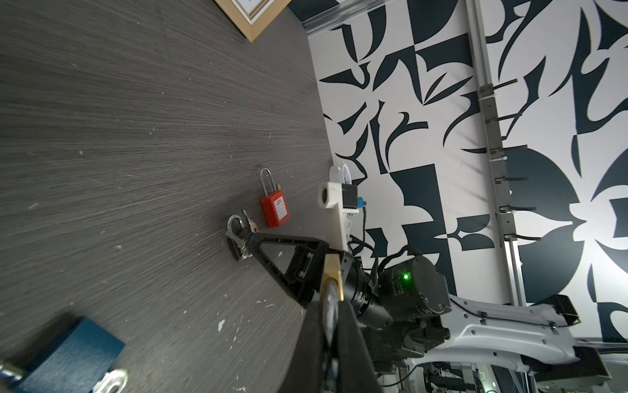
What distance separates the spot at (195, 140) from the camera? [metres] 0.269 m
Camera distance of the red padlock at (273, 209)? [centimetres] 35.7 cm
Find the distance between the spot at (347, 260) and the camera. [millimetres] 249 mm
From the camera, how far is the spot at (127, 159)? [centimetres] 20.5 cm
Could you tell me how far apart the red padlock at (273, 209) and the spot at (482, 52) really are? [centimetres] 65.3 cm
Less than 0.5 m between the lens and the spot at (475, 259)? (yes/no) no
